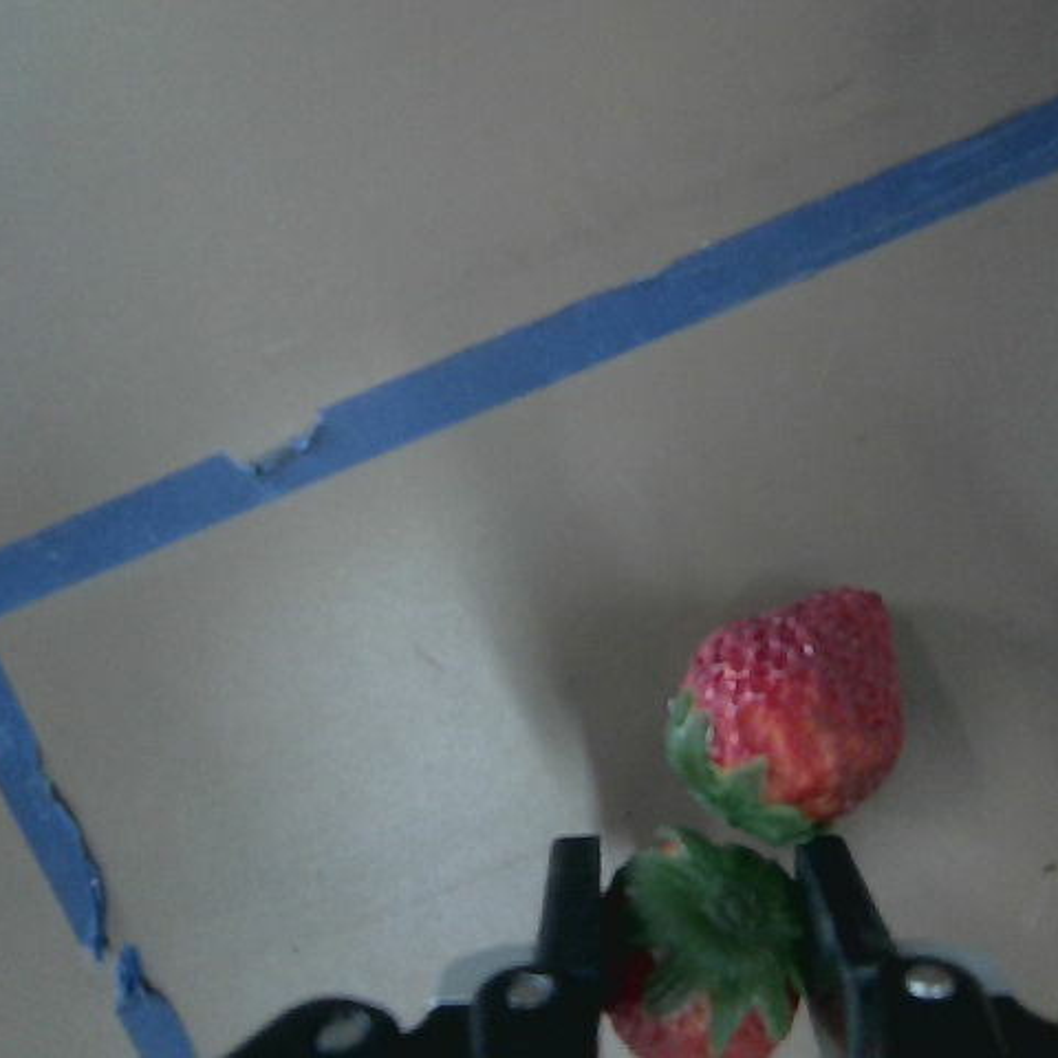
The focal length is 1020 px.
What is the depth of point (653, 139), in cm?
15.3
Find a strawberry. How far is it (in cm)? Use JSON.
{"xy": [785, 710], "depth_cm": 14.2}
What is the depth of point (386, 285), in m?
0.157
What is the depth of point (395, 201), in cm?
15.5
